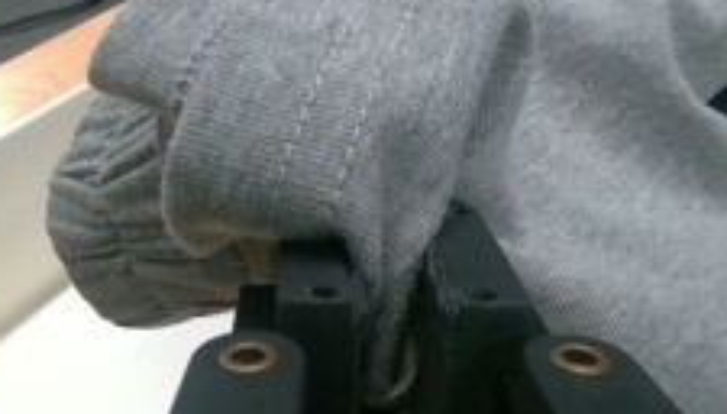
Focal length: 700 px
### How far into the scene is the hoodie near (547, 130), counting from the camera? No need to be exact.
It's roughly 15 cm from the lens.

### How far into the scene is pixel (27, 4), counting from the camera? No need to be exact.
It's roughly 161 cm from the lens.

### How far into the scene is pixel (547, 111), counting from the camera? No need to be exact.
It's roughly 15 cm from the lens.

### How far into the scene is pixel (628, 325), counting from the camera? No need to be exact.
It's roughly 12 cm from the lens.

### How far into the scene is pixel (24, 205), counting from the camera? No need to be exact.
It's roughly 32 cm from the lens.

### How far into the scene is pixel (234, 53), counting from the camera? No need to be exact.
It's roughly 10 cm from the lens.

